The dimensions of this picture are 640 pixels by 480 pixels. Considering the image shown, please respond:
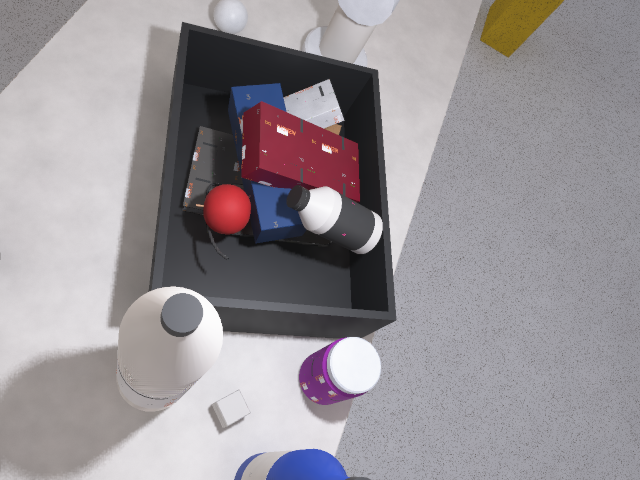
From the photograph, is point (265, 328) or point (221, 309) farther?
point (265, 328)

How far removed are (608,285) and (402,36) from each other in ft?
4.53

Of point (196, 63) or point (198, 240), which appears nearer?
point (198, 240)

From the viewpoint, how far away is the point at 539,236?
1.91m

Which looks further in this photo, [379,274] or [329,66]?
[329,66]

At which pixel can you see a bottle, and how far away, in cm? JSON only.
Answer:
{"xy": [166, 346], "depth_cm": 40.9}

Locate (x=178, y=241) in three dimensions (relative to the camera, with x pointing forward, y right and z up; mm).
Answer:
(731, -197, -2)

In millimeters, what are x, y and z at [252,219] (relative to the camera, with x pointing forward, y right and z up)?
(724, -93, 28)

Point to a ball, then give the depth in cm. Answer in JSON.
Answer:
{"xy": [230, 16], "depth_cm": 85.6}

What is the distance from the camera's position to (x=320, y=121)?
0.76 m

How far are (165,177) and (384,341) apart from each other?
3.422 feet

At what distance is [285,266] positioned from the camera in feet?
2.54

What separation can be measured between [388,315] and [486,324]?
1.12 m

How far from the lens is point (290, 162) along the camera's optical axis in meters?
0.67

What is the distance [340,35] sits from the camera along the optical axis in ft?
2.81

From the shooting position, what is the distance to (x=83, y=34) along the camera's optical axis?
0.80 m

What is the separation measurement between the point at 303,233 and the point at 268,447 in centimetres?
28.6

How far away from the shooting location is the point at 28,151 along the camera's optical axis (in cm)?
70.9

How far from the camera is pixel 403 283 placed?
64.17 inches
